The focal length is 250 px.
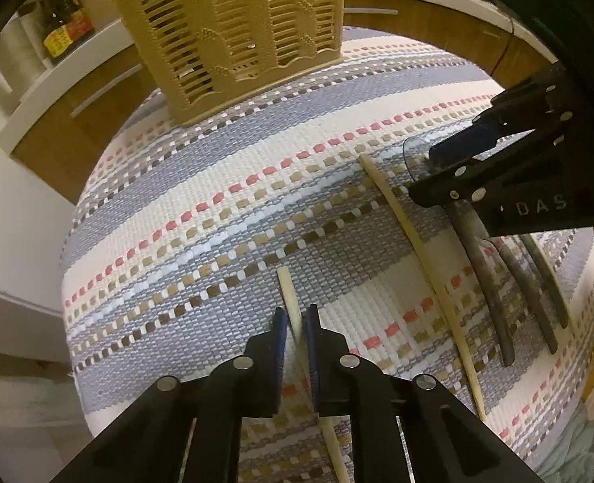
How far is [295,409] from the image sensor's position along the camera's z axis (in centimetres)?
11.0

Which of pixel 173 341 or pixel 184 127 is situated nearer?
pixel 173 341

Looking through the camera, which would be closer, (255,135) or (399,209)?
(399,209)

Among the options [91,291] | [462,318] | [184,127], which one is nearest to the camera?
[462,318]

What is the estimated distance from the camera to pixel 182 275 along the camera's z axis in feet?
0.47

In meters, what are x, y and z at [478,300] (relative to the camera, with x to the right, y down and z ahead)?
(0.115, 0.036, 0.122)

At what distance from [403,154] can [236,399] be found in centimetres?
17.9

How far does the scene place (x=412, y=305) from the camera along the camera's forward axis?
126 mm

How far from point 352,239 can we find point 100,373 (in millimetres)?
203

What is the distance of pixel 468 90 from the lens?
19.7 centimetres

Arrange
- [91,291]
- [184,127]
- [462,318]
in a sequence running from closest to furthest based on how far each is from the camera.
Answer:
[462,318], [91,291], [184,127]

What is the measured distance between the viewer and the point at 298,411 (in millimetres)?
109

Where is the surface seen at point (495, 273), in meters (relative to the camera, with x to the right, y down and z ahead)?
(0.135, 0.020, 0.127)

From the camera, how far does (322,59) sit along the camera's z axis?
200mm

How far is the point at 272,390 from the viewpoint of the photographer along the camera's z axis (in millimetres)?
65

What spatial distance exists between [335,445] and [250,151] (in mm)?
199

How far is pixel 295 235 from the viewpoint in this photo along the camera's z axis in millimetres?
146

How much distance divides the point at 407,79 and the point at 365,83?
0.05 metres

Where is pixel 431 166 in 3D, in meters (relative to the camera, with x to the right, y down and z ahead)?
(0.099, -0.057, 0.158)

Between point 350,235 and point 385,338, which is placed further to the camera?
point 350,235

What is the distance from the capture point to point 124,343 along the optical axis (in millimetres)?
127

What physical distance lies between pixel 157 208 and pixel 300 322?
0.13 m

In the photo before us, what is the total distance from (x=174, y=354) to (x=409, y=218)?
0.17 meters
